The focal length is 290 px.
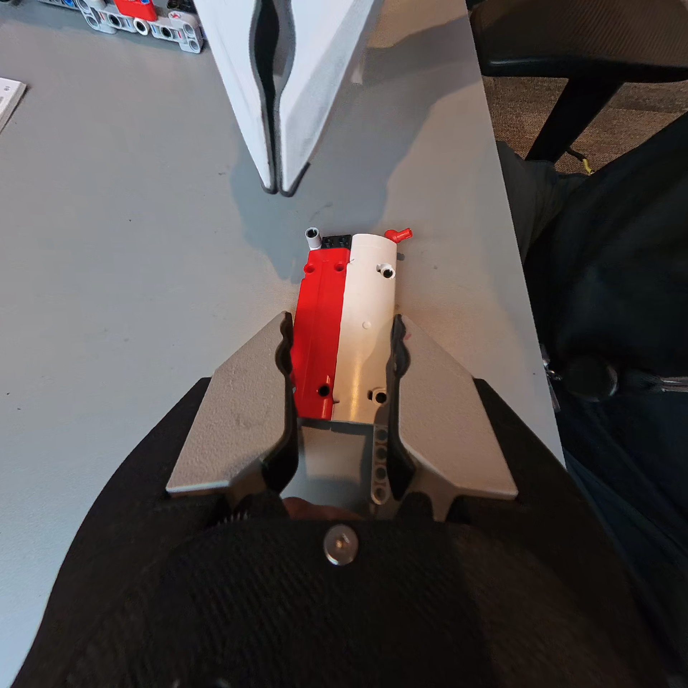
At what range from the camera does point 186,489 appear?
6.2 centimetres

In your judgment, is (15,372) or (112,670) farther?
(15,372)

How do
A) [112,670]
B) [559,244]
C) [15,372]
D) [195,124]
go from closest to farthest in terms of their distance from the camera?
1. [112,670]
2. [15,372]
3. [195,124]
4. [559,244]

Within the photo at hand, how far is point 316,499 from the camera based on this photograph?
135 mm

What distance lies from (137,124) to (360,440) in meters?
0.228

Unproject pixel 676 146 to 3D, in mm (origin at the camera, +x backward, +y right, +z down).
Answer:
(-193, 222, -132)

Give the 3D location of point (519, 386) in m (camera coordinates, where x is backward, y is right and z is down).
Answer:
(-0.158, 0.096, 0.023)

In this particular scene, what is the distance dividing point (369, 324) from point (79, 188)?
0.590 feet

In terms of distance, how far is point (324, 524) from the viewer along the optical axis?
2.06 inches

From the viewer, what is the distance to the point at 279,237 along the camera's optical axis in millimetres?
167

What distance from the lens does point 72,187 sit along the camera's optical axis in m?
0.162

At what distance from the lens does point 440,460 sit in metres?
0.068

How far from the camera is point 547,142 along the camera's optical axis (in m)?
0.390

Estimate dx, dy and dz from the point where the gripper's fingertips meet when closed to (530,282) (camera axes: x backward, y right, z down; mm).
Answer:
(-100, 163, -39)

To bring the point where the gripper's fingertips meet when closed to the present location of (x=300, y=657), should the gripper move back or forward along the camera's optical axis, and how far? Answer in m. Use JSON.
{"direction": "back", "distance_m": 0.114}

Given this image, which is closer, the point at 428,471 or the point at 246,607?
the point at 246,607

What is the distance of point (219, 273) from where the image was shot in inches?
6.22

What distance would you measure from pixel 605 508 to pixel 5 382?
400 mm

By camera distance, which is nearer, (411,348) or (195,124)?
(411,348)

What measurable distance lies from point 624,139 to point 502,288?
5.521 feet

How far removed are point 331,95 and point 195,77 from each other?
16.0cm

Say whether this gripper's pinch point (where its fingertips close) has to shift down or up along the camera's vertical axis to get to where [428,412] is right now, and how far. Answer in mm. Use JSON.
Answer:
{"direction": "down", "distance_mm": 34}

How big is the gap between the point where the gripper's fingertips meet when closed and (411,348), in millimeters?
55

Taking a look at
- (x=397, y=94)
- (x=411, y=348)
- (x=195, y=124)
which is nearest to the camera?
(x=411, y=348)

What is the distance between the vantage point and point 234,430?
7.5 cm

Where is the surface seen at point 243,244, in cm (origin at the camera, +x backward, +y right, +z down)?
(-16.4, -5.7, -5.7)

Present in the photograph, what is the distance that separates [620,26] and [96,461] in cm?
51.5
